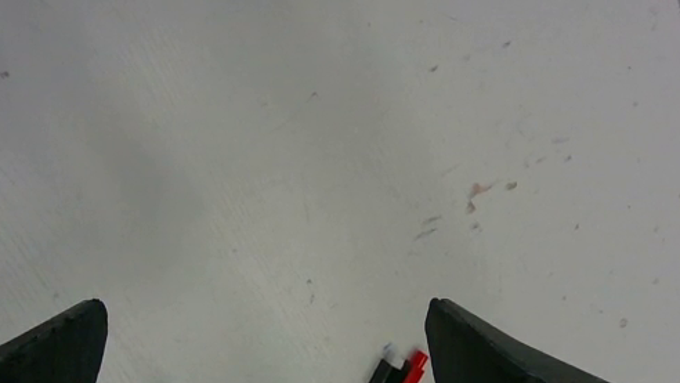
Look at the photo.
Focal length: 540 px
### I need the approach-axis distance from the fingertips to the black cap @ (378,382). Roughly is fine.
Roughly 9cm ahead of the tips.

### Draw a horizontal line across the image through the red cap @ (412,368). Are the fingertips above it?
Yes.

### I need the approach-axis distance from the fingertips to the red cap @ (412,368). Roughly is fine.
Roughly 10cm ahead of the tips.

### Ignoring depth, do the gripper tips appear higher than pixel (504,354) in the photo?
Yes.

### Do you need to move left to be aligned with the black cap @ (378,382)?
No.

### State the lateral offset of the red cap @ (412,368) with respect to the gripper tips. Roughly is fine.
Looks like 9cm right.

